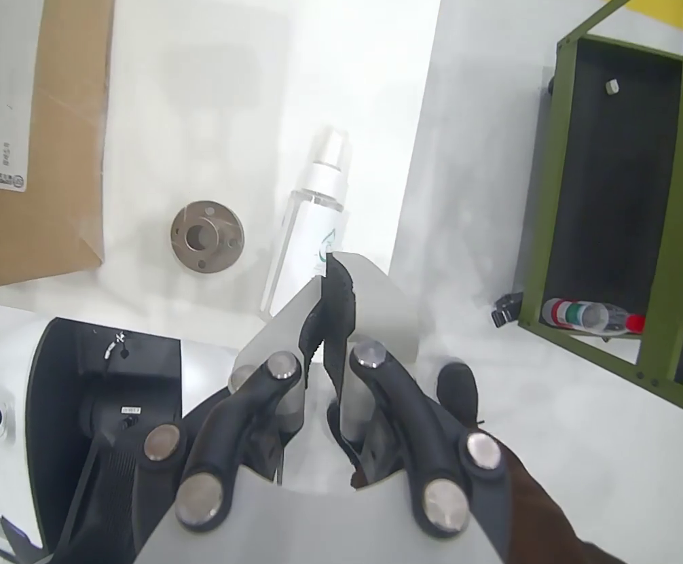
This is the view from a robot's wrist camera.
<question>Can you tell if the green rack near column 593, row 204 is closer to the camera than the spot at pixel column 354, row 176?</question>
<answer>no</answer>
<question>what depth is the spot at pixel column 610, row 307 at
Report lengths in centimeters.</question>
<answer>approx. 66.8cm</answer>
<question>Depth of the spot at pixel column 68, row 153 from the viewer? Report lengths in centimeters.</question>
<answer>approx. 20.9cm</answer>
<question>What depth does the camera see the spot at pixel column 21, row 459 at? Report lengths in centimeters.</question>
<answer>approx. 54.1cm</answer>
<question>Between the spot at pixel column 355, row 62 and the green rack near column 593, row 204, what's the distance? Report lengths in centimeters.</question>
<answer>approx. 77.9cm</answer>
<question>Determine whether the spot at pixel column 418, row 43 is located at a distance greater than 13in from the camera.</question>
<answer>no</answer>
